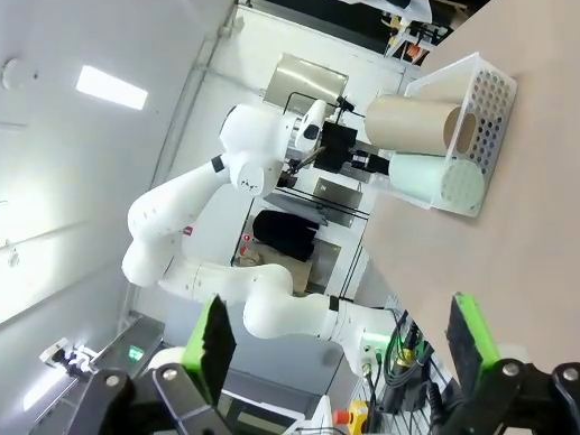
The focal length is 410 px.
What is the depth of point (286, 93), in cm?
428.1
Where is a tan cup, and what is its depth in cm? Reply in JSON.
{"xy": [406, 126], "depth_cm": 52.7}
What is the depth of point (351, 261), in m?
4.273
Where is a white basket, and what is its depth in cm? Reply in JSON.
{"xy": [471, 84], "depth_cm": 47.4}
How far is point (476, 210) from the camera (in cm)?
50.0
